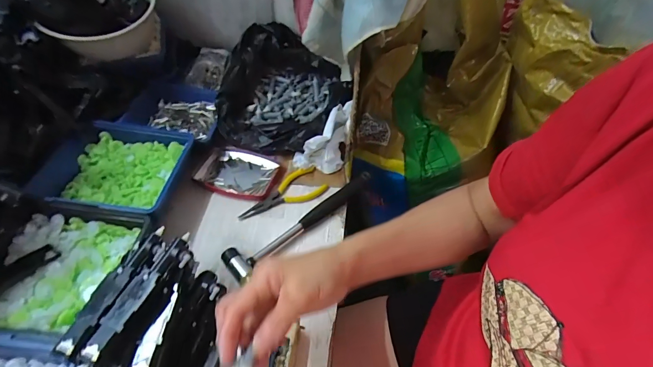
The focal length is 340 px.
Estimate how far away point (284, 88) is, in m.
0.503
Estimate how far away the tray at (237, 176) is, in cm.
50.7
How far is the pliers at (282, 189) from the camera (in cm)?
48.0
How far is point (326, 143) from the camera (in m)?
0.473
